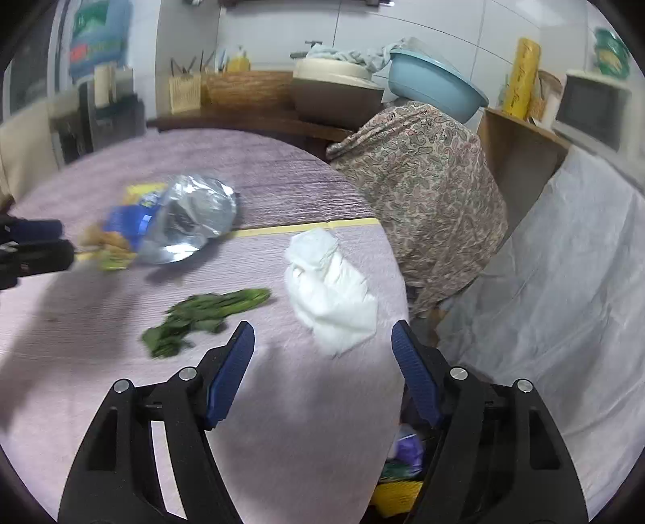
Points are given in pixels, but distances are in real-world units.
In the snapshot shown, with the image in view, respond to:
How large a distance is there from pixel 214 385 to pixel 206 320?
88 mm

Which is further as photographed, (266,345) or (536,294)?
(536,294)

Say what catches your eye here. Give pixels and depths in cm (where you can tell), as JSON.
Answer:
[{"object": "trash bin", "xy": [402, 475]}, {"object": "leaves", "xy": [200, 314], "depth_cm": 14.9}, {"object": "white sheet", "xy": [565, 282]}, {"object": "tissue", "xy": [330, 286], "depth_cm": 16.4}]

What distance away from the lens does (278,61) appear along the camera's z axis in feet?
2.715

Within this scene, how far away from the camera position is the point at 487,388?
2.59 inches

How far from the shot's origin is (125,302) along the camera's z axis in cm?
15.0

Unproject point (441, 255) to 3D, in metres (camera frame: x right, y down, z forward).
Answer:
(0.370, -0.016, 0.720)

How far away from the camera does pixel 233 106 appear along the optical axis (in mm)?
639

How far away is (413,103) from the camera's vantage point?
537 millimetres

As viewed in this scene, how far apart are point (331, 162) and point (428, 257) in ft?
1.376

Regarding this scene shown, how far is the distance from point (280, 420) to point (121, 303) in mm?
152

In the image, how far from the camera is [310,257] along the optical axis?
0.556 feet

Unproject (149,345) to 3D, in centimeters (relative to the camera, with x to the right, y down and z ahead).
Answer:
(-10.9, 5.3, 12.1)

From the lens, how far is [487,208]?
2.052ft

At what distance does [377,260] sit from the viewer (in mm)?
222

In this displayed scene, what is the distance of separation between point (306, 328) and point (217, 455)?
0.338ft

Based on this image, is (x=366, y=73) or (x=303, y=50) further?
(x=303, y=50)

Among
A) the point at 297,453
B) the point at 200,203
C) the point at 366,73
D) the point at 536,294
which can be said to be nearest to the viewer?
the point at 297,453
